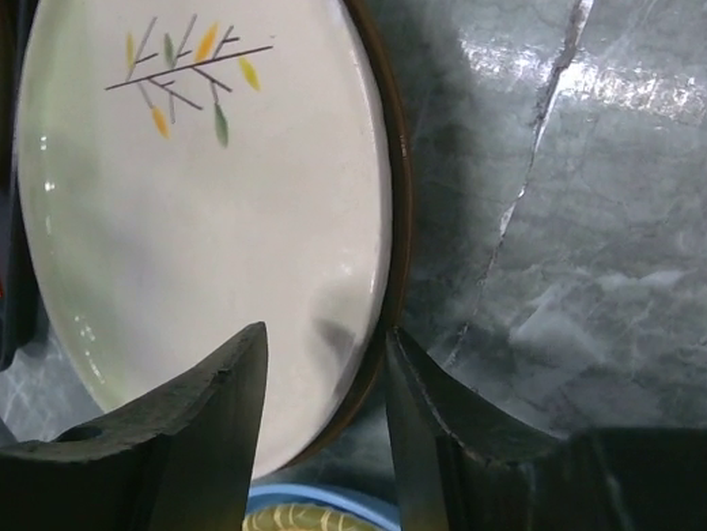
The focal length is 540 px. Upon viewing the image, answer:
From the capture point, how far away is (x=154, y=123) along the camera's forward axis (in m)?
0.195

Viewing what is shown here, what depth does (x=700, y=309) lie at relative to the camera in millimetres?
126

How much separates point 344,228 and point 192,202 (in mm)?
69

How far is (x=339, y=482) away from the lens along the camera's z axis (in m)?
0.205

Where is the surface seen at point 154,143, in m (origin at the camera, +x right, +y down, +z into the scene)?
(-0.074, -0.045, 0.197)

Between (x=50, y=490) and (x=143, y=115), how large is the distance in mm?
178

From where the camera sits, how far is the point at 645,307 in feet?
0.437

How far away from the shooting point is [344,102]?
0.462ft

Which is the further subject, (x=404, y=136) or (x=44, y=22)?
(x=44, y=22)

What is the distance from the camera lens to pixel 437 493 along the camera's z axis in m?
0.064

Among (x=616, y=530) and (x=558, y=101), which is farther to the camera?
(x=558, y=101)

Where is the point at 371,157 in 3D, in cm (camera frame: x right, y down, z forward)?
(0.5, -2.8, 13.7)

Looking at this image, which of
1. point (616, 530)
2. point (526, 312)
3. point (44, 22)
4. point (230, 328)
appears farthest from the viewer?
point (44, 22)

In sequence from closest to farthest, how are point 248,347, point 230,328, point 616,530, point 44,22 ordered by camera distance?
point 616,530
point 248,347
point 230,328
point 44,22

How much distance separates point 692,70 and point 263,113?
11.1 cm

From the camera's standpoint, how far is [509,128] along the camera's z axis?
0.147 meters

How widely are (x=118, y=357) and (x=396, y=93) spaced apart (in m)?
0.176

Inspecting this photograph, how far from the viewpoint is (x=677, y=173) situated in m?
0.125

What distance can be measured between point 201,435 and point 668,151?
0.390ft

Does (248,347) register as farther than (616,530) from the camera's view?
Yes

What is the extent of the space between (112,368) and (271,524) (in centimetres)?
10.6

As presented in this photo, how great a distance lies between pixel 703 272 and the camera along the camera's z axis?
12.5 centimetres

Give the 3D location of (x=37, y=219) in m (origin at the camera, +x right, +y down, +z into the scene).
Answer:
(-0.154, -0.022, 0.254)
